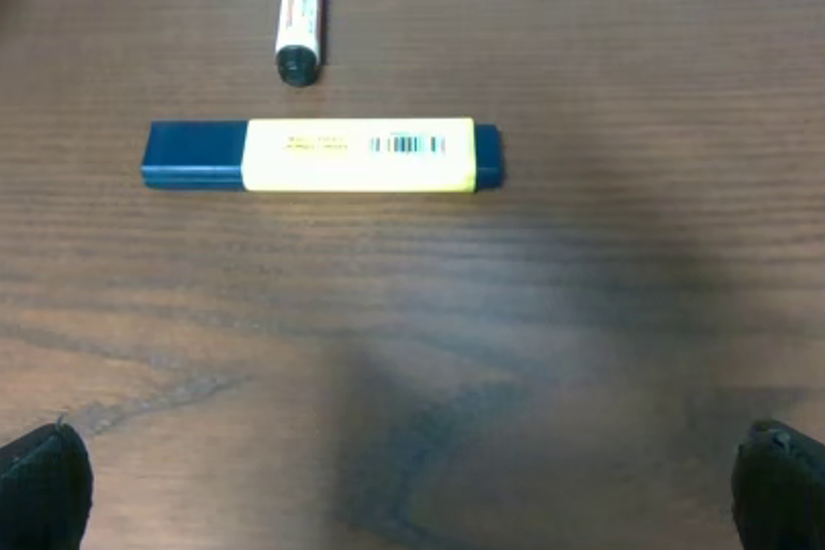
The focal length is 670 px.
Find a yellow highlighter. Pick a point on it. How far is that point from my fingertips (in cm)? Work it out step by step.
Where the fingertips would meet: pixel (404, 478), depth ≈ 9.5 cm
Yellow highlighter: pixel (252, 154), depth ≈ 21.5 cm
Forward = object depth − fingertip depth = 21.5 − 9.5 = 12.0 cm
Right of the fingertips ≈ -5.0 cm
Down from the fingertips ≈ -6.1 cm
Straight-line distance = √(forward² + right² + down²) = √(12.0² + (-5.0)² + (-6.1)²) = 14.4 cm
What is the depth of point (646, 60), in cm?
24.9
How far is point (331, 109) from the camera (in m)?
0.243
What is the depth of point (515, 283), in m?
0.206
